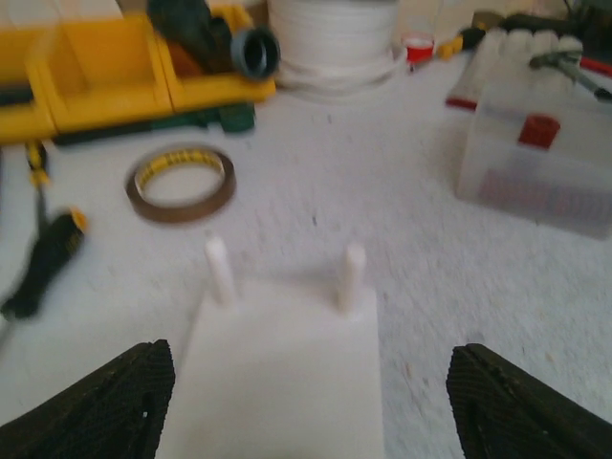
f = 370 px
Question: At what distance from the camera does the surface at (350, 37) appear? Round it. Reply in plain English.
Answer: 44 cm.

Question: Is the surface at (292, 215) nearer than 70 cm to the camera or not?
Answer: Yes

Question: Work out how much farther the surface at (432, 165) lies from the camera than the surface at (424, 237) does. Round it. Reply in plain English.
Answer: Looks like 7 cm.

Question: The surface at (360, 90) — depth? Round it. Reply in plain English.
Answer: Maybe 48 cm.

